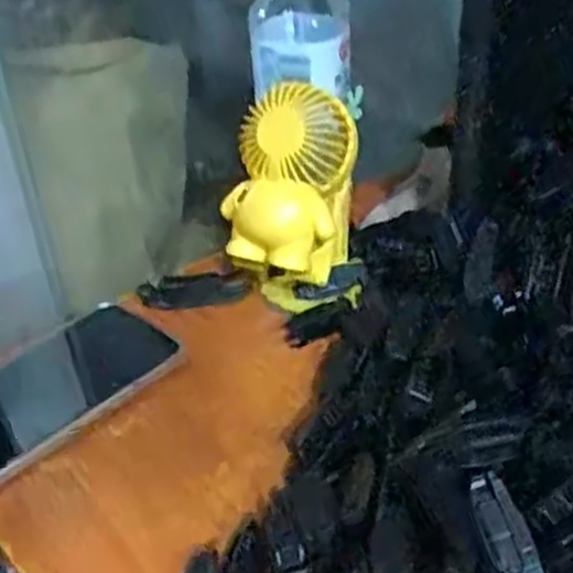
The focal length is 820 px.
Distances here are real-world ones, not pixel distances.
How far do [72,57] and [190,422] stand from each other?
0.531 m

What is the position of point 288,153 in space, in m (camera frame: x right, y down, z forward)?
(0.001, -0.075, 0.469)

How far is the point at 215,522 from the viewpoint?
1.334 feet

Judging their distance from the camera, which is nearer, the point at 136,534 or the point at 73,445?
the point at 136,534

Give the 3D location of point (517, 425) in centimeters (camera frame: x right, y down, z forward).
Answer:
(10.1, 6.1, 35.5)

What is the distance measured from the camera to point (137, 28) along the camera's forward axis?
81.4 cm

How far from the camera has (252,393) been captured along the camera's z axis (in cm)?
48.2

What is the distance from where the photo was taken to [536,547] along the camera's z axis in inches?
12.39

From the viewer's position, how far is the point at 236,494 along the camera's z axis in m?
0.424

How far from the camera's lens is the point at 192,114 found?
35.12 inches

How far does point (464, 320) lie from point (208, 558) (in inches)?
7.26

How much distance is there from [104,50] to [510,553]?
684mm

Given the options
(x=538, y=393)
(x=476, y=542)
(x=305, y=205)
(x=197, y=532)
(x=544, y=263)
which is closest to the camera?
(x=476, y=542)

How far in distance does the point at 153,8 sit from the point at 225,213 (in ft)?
1.169

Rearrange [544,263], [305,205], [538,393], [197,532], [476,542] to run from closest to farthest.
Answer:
1. [476,542]
2. [538,393]
3. [197,532]
4. [544,263]
5. [305,205]

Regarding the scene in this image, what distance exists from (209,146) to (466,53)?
0.480 m

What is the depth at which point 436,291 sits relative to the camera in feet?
1.590

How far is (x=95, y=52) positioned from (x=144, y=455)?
1.760 ft

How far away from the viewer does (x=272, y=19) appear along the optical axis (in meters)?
0.587

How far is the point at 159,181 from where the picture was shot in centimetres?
96.7

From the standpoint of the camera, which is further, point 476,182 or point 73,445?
point 476,182

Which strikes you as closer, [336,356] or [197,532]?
[197,532]

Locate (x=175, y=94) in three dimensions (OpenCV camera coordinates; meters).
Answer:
(-0.116, -0.201, 0.874)
